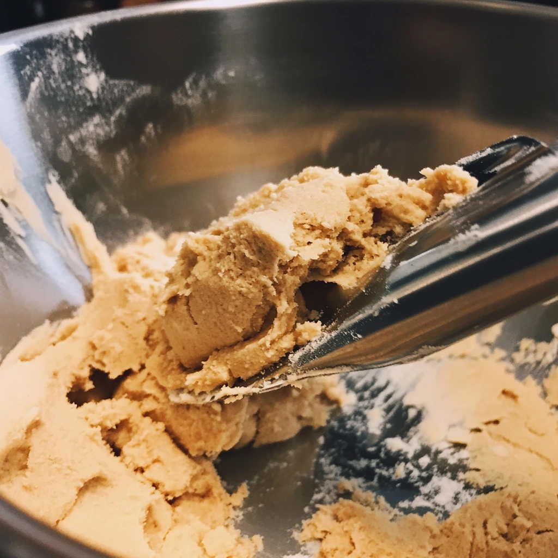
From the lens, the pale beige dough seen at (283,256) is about 24.5 cm away.
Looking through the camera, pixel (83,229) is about 33.6 cm away.
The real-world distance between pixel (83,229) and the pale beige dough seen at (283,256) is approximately 12.7 cm.
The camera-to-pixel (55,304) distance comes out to 31.6 cm.
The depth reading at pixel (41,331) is 30.7 cm.
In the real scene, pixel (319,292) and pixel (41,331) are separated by 11.7 cm, point to point.
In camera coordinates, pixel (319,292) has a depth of 26.9 cm.
